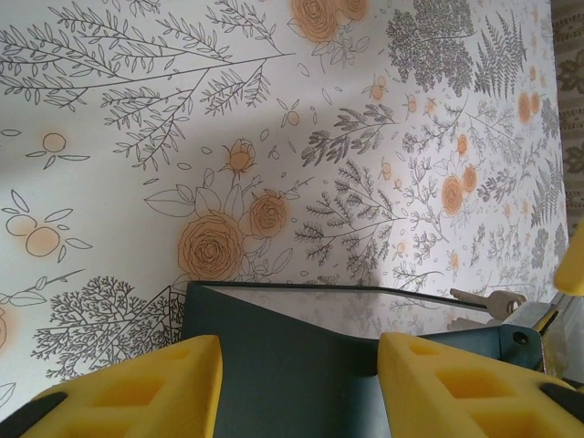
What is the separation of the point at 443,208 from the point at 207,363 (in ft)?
1.025

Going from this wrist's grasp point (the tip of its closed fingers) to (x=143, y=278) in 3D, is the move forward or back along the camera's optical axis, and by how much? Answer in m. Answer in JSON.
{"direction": "forward", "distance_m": 0.082}

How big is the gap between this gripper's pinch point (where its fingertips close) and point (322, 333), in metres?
0.011

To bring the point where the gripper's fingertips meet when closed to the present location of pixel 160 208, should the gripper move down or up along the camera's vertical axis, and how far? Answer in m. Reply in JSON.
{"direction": "up", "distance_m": 0.040}

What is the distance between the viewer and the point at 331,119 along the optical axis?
25.0cm

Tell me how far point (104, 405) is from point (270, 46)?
207 mm

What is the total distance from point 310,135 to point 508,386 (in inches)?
7.74

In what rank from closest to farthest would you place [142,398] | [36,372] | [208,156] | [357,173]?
[142,398] < [36,372] < [208,156] < [357,173]

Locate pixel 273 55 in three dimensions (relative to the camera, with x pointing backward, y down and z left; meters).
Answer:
(-0.218, -0.101, 0.013)

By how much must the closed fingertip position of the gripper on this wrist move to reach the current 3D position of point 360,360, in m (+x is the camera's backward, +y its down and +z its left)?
(-0.001, 0.003, -0.016)

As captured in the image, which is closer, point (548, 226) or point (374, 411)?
point (374, 411)

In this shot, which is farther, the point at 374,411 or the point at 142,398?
the point at 374,411

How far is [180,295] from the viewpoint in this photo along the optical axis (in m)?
0.187

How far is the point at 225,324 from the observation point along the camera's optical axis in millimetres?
145

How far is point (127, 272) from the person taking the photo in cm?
17.0

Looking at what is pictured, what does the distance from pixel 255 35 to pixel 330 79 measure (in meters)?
0.063

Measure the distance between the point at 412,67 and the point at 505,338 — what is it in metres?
0.248

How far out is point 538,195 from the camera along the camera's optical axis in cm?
50.7

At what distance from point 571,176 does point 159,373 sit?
29.74 inches

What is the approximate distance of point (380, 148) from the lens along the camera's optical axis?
0.283 m

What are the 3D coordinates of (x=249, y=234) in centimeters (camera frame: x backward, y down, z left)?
(-21.2, 0.9, 2.7)

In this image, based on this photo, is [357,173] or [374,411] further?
[357,173]

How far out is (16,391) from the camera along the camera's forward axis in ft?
0.478

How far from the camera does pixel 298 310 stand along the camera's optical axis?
0.130 m

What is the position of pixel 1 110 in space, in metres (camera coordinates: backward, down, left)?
(-0.140, -0.043, 0.116)

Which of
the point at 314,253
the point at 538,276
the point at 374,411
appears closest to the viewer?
the point at 374,411

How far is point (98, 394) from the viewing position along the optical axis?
0.065 m
